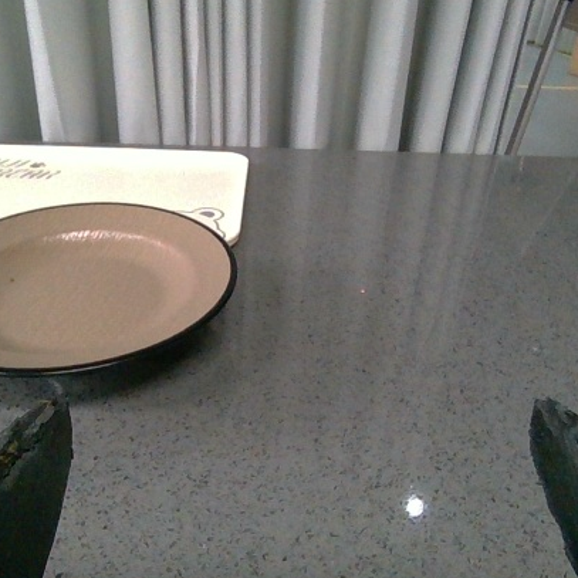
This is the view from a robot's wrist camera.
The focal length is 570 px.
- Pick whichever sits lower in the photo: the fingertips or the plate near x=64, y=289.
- In the photo, the fingertips appear lower than the plate near x=64, y=289.
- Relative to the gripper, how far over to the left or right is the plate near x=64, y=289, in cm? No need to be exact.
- Around 14 centimeters to the left.
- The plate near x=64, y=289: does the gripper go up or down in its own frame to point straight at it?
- Go down.
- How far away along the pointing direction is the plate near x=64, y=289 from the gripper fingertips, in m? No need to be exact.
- Approximately 0.29 meters.
